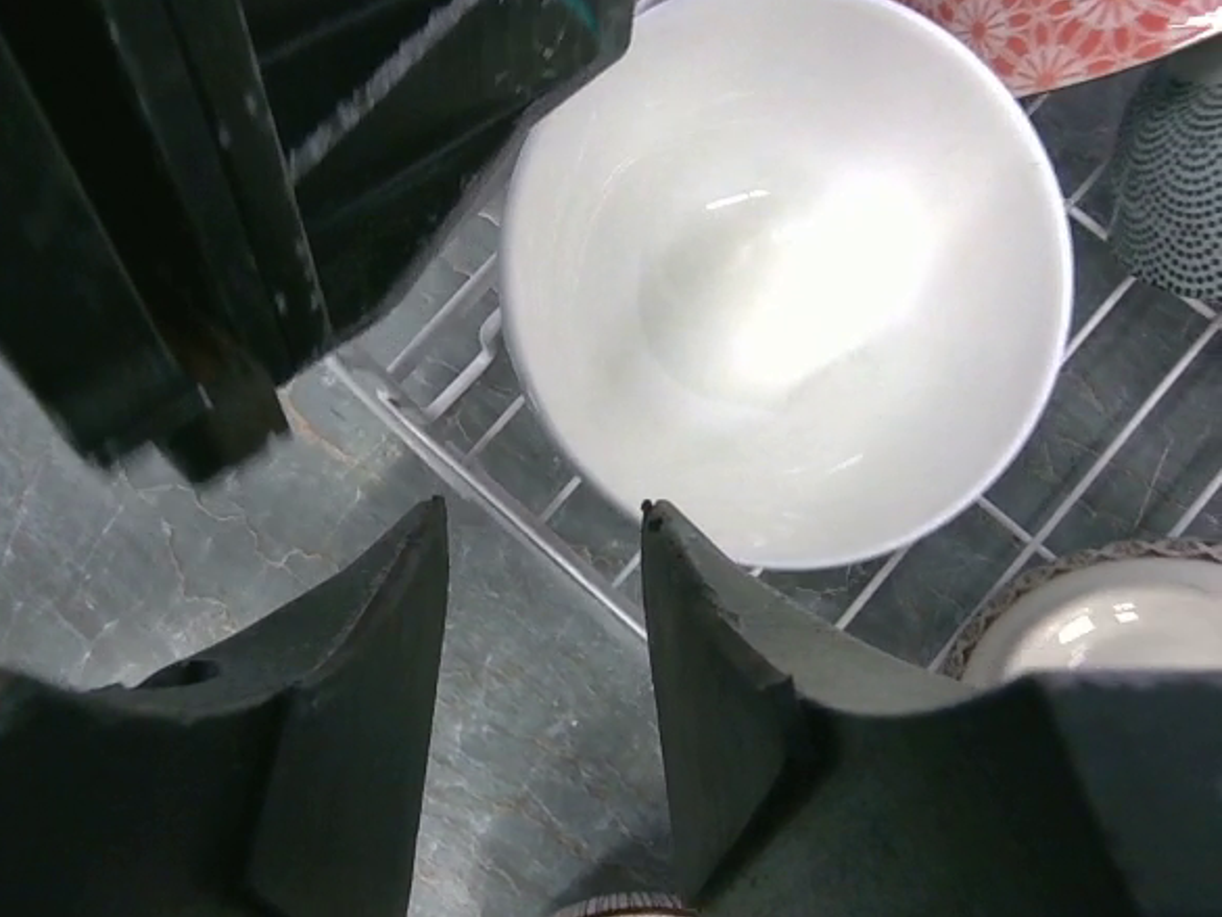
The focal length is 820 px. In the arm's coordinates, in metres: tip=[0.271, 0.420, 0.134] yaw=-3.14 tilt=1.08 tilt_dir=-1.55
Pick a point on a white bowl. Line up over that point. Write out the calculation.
White bowl: at (788, 255)
Spot straight below the gripper: (553, 556)
Offset right in the image: about 0.057 m
Offset up in the image: about 0.068 m
Image right, in the arm's axes = (cos(yaw), sin(yaw)) = (cos(-3.14), sin(-3.14)) = (-1.000, -0.002)
Image up, in the arm's axes = (-sin(yaw), cos(yaw)) = (0.002, -1.000)
Move = offset right * image right + offset up * image up = 0.057 * (-1.000, -0.002) + 0.068 * (0.002, -1.000) = (-0.057, -0.068) m
Target = tip + move = (0.271, 0.420) + (-0.057, -0.068) = (0.214, 0.352) m
Length of the move = sqrt((-0.057)^2 + (-0.068)^2) = 0.089 m
Lined up already (within 0.02 m)? 0.089 >= 0.02, so no
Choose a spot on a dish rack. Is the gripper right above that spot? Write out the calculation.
Dish rack: at (909, 600)
Spot straight below the gripper: (553, 556)
Offset right in the image: about 0.114 m
Offset up in the image: about -0.013 m
Image right, in the arm's axes = (cos(yaw), sin(yaw)) = (cos(-3.14), sin(-3.14)) = (-1.000, -0.002)
Image up, in the arm's axes = (-sin(yaw), cos(yaw)) = (0.002, -1.000)
Move = offset right * image right + offset up * image up = 0.114 * (-1.000, -0.002) + (-0.013) * (0.002, -1.000) = (-0.114, 0.013) m
Target = tip + move = (0.271, 0.420) + (-0.114, 0.013) = (0.157, 0.433) m
Length of the move = sqrt((-0.114)^2 + 0.013^2) = 0.115 m
Lined up (within 0.02 m)? 0.115 >= 0.02, so no
